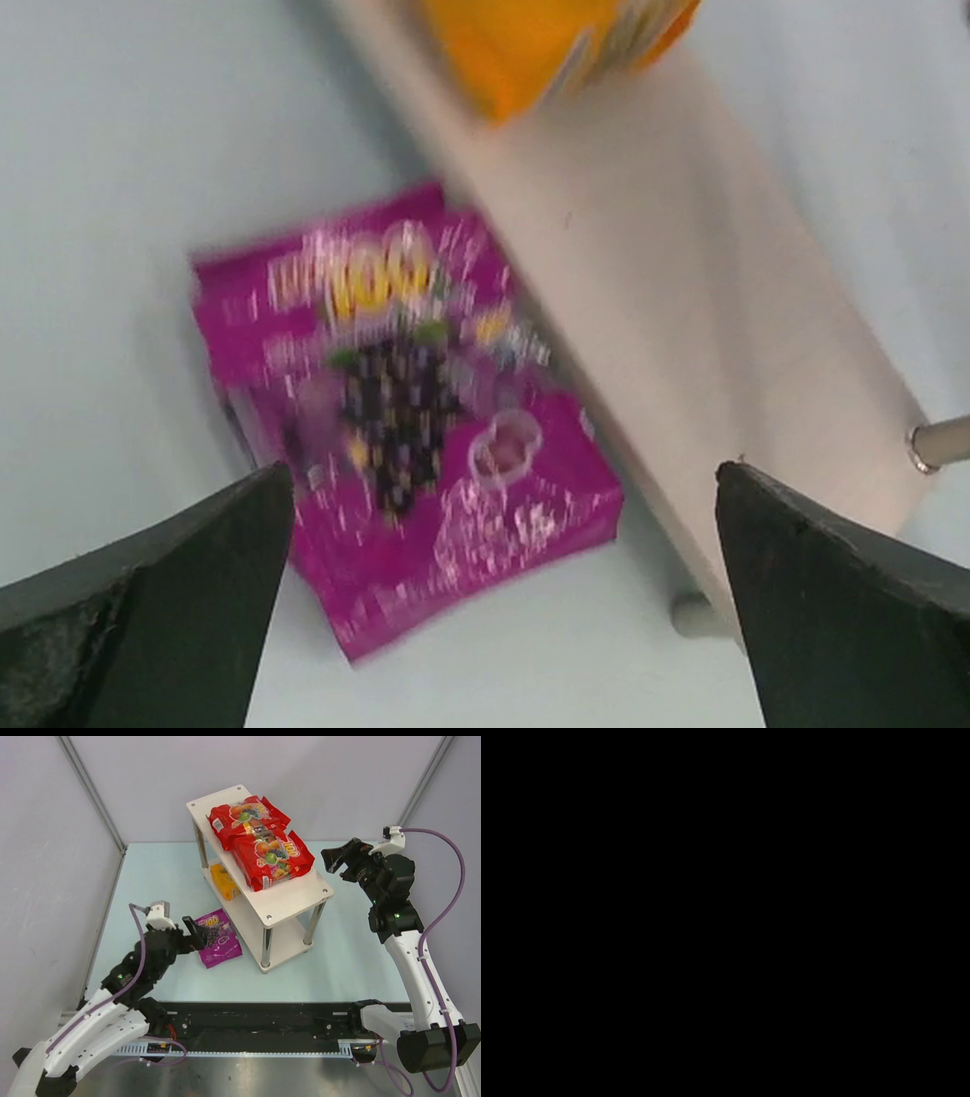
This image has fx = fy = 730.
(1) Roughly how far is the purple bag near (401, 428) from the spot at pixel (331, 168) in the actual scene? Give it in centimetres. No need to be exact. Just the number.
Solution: 17
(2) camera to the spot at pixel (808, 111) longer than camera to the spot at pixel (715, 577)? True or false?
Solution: True
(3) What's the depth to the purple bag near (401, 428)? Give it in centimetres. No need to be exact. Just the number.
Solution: 29
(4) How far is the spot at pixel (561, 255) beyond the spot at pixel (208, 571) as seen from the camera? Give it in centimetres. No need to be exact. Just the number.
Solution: 24
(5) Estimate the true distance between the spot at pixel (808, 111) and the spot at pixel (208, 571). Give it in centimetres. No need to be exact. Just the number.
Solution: 62
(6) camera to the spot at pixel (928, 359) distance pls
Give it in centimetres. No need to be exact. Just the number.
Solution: 55
